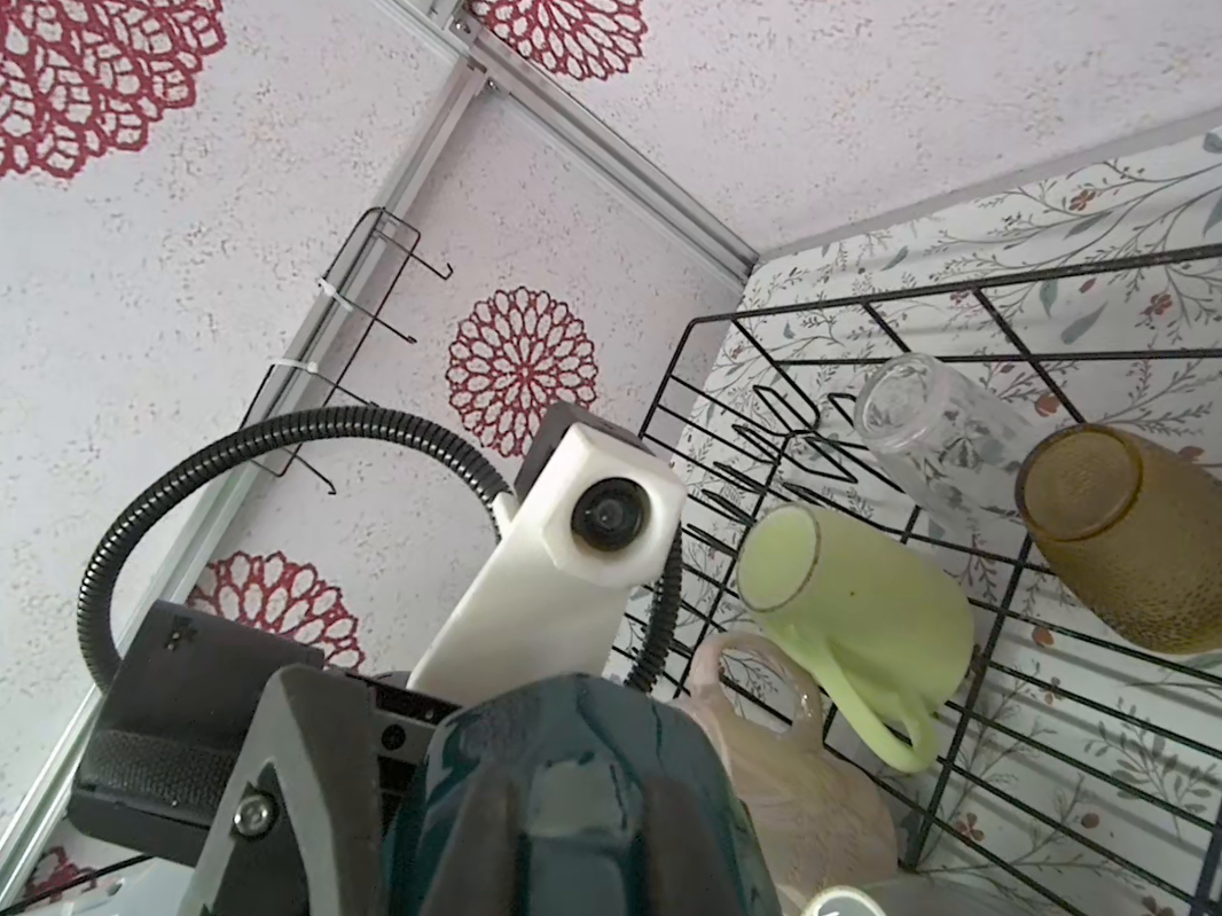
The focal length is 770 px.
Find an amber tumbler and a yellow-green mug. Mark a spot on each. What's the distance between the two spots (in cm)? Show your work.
Amber tumbler: pixel (1152, 540), depth ~ 28.6 cm
Yellow-green mug: pixel (854, 602), depth ~ 36.7 cm
Difference in the image plane ~ 9.3 cm
Depth difference = 36.7 - 28.6 = 8.1 cm
Distance = sqrt(difference in the image plane**2 + depth difference**2) = sqrt(9.3**2 + 8.1**2) = 12.3 cm
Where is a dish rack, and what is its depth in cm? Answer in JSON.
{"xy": [762, 445], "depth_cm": 67.6}
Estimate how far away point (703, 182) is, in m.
0.83
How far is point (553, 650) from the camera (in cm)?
21.1
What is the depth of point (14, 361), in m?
0.63
